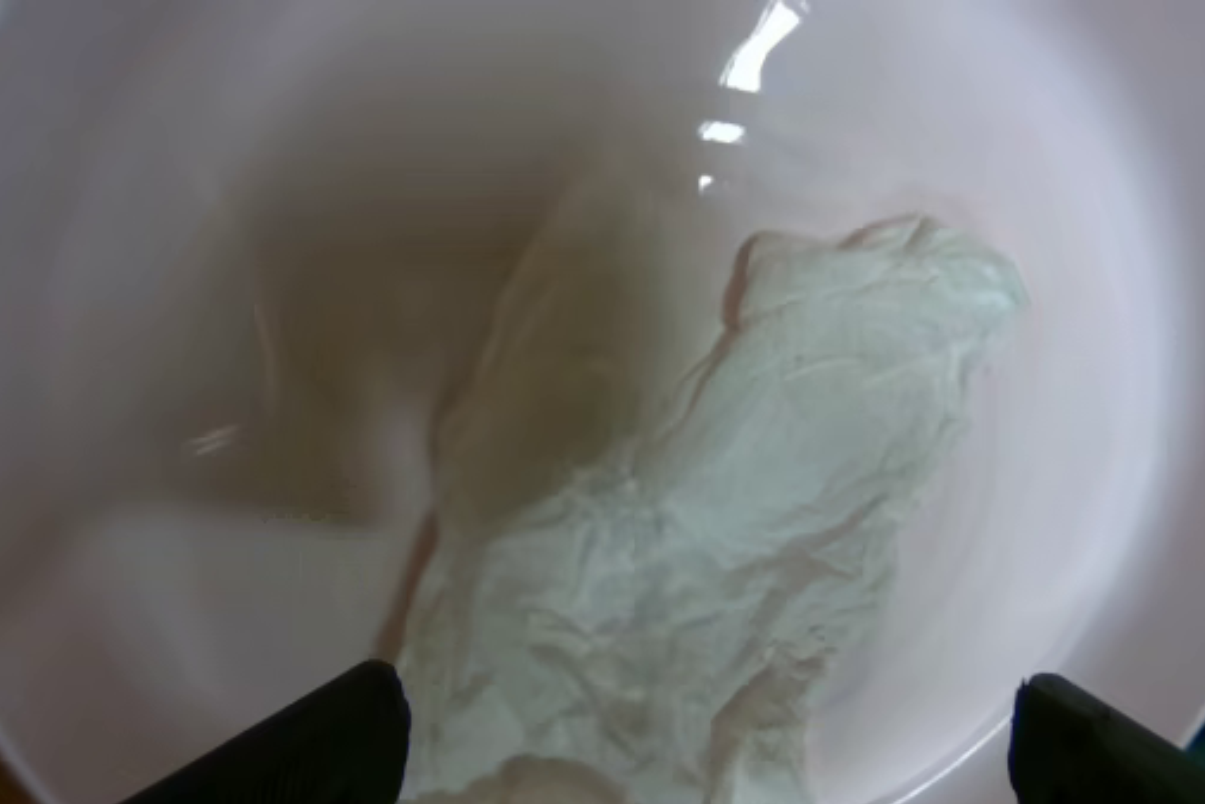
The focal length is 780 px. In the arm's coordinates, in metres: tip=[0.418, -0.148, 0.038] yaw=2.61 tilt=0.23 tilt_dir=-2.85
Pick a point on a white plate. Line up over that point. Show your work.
White plate: at (1082, 122)
Spot straight below the gripper: (676, 581)
Gap right in the image ≈ 0.053 m
Gap up in the image ≈ 0.070 m
Image right, in the arm's axes = (cos(yaw), sin(yaw)) = (cos(2.61), sin(2.61)) = (-0.862, 0.507)
Image up, in the arm's axes = (-sin(yaw), cos(yaw)) = (-0.507, -0.862)
Move = gap right * image right + gap up * image up = 0.053 * (-0.862, 0.507) + 0.070 * (-0.507, -0.862) = (-0.081, -0.033) m
Target = tip + move = (0.418, -0.148) + (-0.081, -0.033) = (0.337, -0.181) m
Length of the move = sqrt((-0.081)^2 + (-0.033)^2) = 0.087 m
Lined up already (within 0.02 m)? 0.087 >= 0.02, so no
